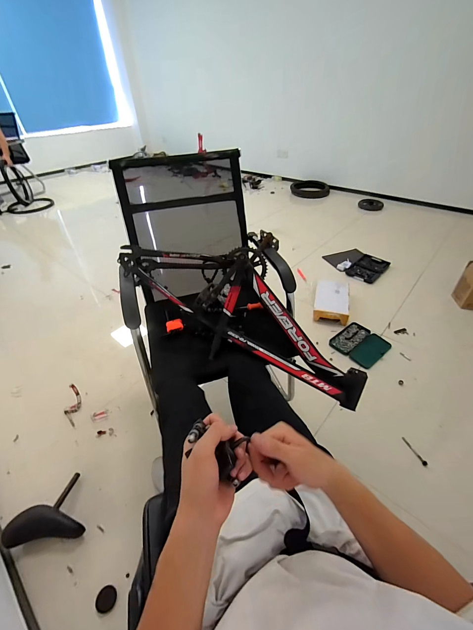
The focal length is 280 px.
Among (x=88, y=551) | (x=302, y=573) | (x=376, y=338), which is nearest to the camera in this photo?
(x=302, y=573)

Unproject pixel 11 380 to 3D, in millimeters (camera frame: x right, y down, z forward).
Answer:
(-1119, 324, 1376)

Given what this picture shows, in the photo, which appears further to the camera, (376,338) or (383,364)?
(376,338)

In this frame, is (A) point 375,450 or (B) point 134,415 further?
(B) point 134,415

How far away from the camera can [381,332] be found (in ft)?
5.162

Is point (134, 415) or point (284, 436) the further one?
point (134, 415)

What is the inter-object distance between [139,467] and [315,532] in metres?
0.841

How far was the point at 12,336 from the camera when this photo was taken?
1.716 meters

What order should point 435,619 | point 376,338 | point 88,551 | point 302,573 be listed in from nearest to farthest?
point 435,619 → point 302,573 → point 88,551 → point 376,338

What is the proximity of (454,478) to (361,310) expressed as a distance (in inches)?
36.39

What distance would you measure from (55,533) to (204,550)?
87.9cm

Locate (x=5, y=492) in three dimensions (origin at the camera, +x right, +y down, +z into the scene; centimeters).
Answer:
(-82.5, 63.6, 98.8)

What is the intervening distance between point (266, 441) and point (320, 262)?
1.952 meters

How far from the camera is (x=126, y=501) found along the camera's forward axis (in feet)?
3.138

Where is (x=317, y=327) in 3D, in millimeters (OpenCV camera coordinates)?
(469, 70, 1603)

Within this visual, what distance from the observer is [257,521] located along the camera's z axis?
42.2 centimetres

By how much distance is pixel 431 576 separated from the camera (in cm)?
32.6

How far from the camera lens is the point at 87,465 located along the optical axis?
106.2 cm

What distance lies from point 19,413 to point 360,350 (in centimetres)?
165.3

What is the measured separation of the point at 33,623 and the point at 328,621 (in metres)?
0.923

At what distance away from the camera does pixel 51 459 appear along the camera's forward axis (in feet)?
3.532

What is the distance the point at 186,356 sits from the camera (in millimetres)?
916

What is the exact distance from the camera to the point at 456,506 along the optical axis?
0.943 meters
